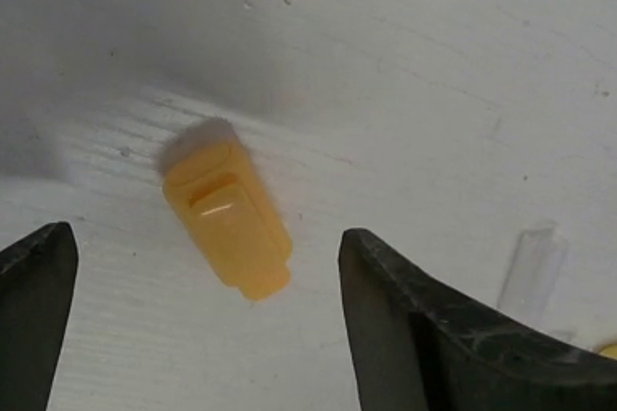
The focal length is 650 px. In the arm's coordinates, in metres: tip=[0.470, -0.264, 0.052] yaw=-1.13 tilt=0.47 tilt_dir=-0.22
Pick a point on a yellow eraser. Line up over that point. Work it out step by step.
Yellow eraser: pixel (216, 194)
Where the gripper would land: (185, 195)
Error right in the image ≈ 0.007 m
Error up in the image ≈ 0.001 m
Image right, in the arm's axes = (cos(yaw), sin(yaw)) = (cos(-1.13), sin(-1.13)) = (0.427, -0.904)
Image up, in the arm's axes = (-sin(yaw), cos(yaw)) = (0.904, 0.427)
Move = error right × image right + error up × image up = 0.007 × (0.427, -0.904) + 0.001 × (0.904, 0.427) = (0.004, -0.006) m
Goal = tip + move = (0.470, -0.264) + (0.004, -0.006) = (0.474, -0.270) m
Distance to move = √(0.004² + (-0.006)²) = 0.007 m
Lined up before moving (within 0.02 m)? 0.007 < 0.02, so yes
